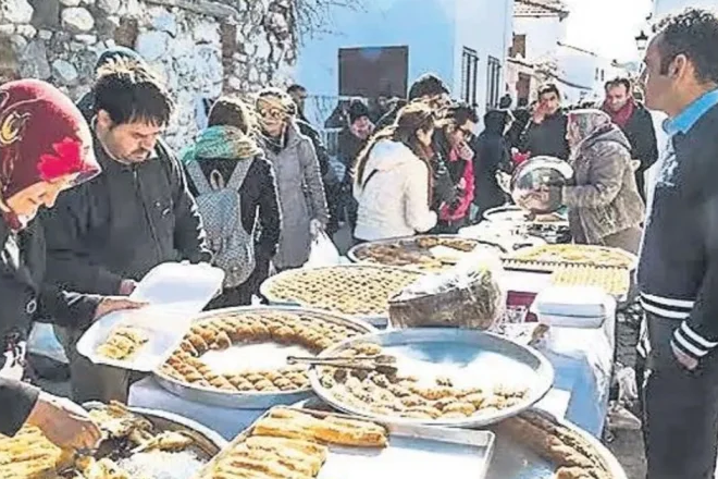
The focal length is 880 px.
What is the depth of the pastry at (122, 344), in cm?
191.5
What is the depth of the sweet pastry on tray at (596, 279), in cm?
314.3
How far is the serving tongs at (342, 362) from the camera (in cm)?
185.5
